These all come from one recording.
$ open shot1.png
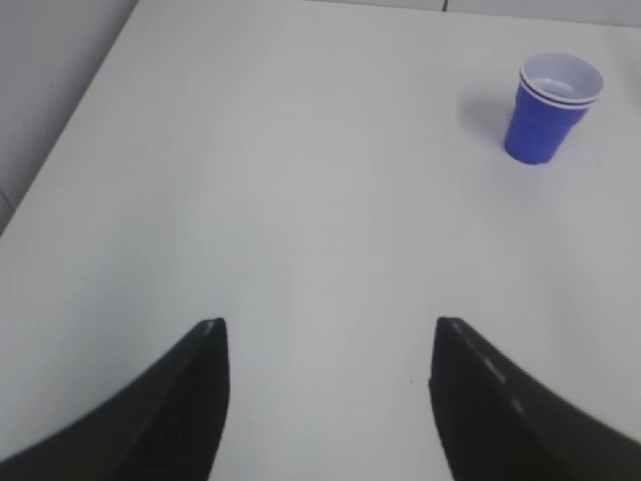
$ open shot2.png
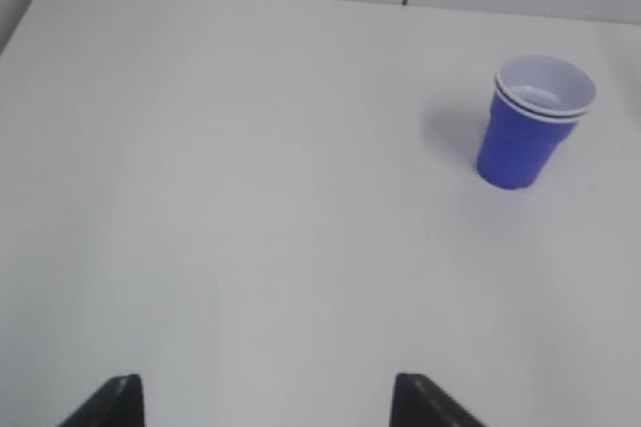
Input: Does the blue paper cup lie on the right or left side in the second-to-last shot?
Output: right
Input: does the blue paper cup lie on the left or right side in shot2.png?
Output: right
